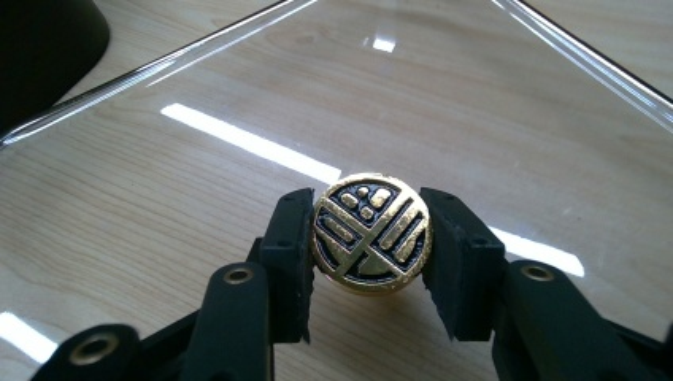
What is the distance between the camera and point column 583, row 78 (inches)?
6.5 in

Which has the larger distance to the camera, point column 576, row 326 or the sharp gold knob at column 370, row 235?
the sharp gold knob at column 370, row 235

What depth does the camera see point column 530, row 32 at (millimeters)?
183 mm

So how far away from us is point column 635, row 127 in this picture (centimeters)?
15.1 cm

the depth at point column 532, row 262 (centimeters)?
7.0 cm

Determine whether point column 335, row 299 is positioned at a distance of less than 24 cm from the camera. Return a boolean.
true

